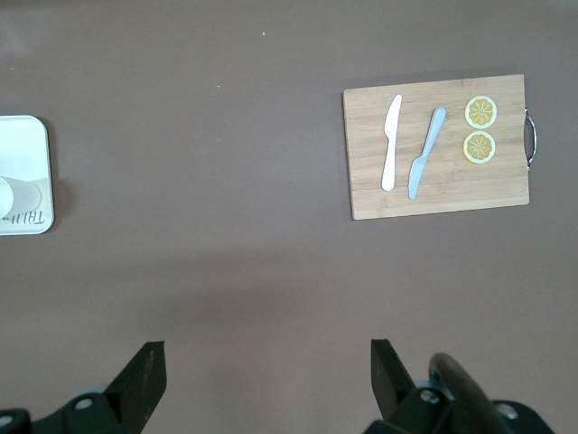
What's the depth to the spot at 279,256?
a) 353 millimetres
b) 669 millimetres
b)
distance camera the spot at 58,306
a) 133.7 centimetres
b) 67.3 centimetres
b)
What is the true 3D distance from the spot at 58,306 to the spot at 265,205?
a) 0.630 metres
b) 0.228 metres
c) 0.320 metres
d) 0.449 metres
d)
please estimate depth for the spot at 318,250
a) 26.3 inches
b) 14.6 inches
a)
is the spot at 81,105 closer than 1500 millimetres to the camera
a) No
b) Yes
b)
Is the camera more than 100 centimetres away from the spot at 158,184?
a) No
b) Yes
a)
